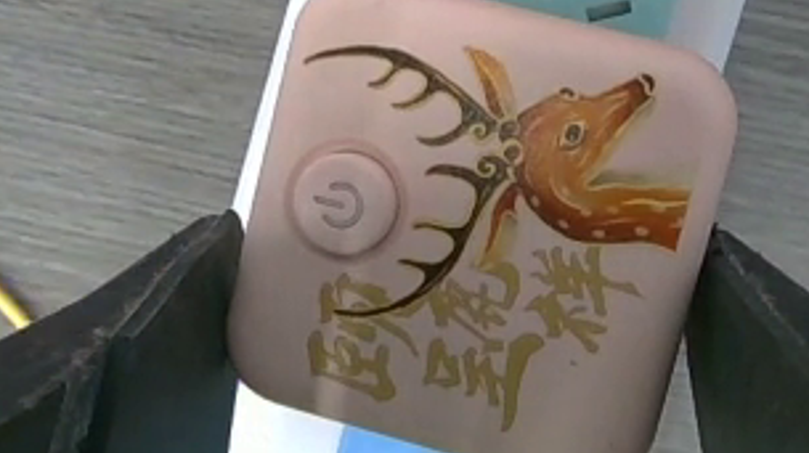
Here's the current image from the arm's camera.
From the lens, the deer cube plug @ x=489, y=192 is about 12.2cm away.
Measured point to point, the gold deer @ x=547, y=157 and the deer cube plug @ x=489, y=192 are 0.8cm apart.
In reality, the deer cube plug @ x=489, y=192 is 5.3cm wide.
